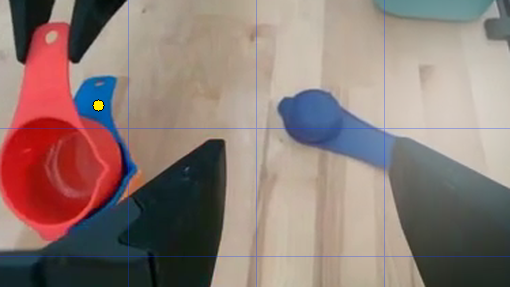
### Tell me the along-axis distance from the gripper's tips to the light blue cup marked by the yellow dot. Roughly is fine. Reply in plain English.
The along-axis distance from the fingertips to the light blue cup marked by the yellow dot works out to 23 cm.

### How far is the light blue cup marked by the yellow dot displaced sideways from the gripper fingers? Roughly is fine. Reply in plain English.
The lateral offset of the light blue cup marked by the yellow dot from the gripper fingertips is 15 cm to the left.

